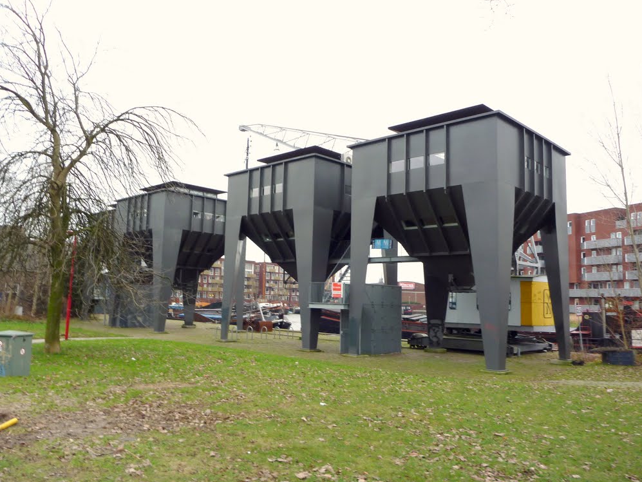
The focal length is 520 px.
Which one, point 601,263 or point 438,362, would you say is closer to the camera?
point 438,362

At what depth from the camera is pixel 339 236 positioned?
31066mm

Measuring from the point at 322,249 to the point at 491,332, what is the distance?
10410mm

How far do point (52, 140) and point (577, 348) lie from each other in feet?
122

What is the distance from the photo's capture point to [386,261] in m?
28.4

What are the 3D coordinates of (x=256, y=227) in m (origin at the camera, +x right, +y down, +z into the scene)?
(-3.93, -0.84, 31.96)

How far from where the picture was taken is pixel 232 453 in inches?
295

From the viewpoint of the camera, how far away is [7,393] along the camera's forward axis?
10.4 meters

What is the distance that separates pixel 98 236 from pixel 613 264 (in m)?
69.3

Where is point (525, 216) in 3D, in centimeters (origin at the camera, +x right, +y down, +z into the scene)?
(926, -112, 2378)

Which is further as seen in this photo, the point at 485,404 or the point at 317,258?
the point at 317,258

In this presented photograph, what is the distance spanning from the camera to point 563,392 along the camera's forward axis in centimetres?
1396

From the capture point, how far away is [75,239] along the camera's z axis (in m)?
15.6

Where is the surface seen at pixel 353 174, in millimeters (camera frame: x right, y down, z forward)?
(1556, -3126, 24802)

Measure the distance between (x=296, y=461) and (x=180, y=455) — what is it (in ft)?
5.32

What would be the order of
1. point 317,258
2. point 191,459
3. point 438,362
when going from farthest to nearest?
point 317,258
point 438,362
point 191,459

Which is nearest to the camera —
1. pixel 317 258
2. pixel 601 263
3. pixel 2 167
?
pixel 2 167

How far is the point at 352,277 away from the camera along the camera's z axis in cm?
2457

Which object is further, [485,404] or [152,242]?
[152,242]

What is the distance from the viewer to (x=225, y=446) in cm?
783

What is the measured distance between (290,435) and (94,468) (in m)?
3.08

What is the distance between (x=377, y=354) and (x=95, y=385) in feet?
51.1

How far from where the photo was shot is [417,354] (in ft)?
86.5
